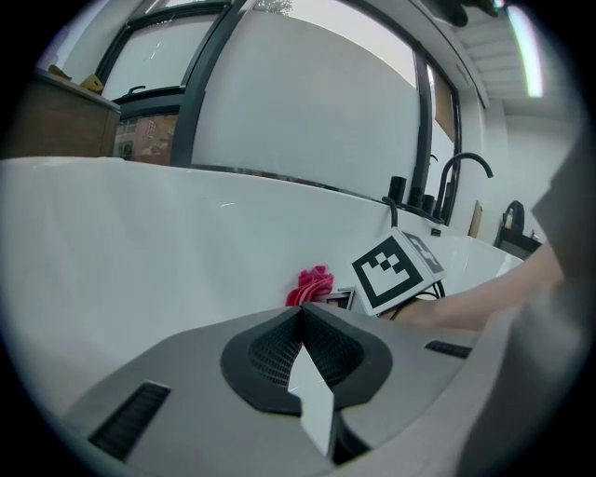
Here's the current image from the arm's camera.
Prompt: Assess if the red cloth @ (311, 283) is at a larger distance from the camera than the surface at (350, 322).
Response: Yes

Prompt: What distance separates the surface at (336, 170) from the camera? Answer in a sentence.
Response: The distance between the camera and the surface at (336, 170) comes out to 30.0 inches.

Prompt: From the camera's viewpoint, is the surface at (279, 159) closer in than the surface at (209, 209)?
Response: No

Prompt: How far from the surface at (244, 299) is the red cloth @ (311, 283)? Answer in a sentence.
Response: The distance from the red cloth @ (311, 283) to the surface at (244, 299) is 4.3 inches.

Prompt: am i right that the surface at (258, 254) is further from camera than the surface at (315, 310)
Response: Yes

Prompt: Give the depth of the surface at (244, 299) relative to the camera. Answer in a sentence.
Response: From where the picture was taken, the surface at (244, 299) is about 8.0 inches away.

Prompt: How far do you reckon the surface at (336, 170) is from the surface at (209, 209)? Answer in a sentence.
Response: A string stretched from the surface at (336, 170) to the surface at (209, 209) would measure 30.1 inches.

